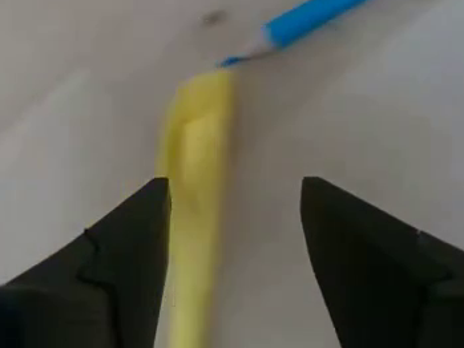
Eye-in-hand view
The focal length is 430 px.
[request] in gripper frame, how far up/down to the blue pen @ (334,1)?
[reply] up 4.7 cm
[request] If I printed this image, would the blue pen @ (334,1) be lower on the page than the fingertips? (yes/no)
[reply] no
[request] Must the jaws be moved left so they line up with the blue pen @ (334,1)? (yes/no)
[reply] no
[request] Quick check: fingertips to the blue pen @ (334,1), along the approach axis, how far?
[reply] approx. 1.8 cm
